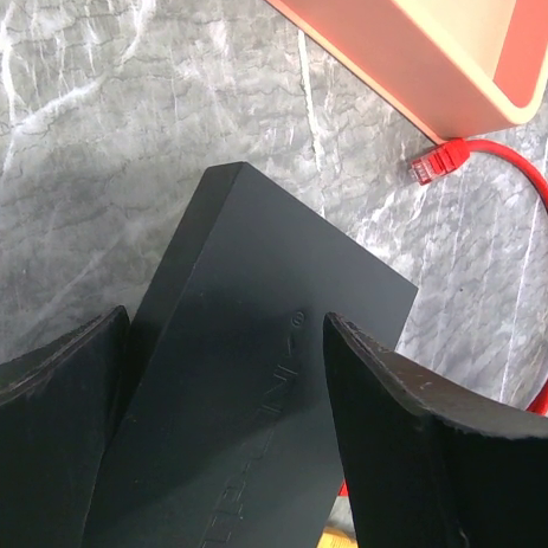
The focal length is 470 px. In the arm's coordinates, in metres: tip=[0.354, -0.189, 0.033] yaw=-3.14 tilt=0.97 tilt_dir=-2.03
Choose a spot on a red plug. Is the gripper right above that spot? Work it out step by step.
Red plug: pixel (449, 156)
Where the gripper would land: (222, 322)
Error right in the picture ≈ 0.120 m
Error up in the picture ≈ 0.066 m
Picture right, in the arm's axes = (cos(yaw), sin(yaw)) = (cos(-3.14), sin(-3.14)) = (-1.000, -0.002)
Picture up, in the arm's axes = (-sin(yaw), cos(yaw)) = (0.002, -1.000)
Move = error right × picture right + error up × picture up = 0.120 × (-1.000, -0.002) + 0.066 × (0.002, -1.000) = (-0.120, -0.066) m
New position = tip + move = (0.354, -0.189) + (-0.120, -0.066) = (0.234, -0.255) m
Length of the move = √((-0.120)² + (-0.066)²) = 0.137 m
Lined up (within 0.02 m)? 0.137 ≥ 0.02, so no
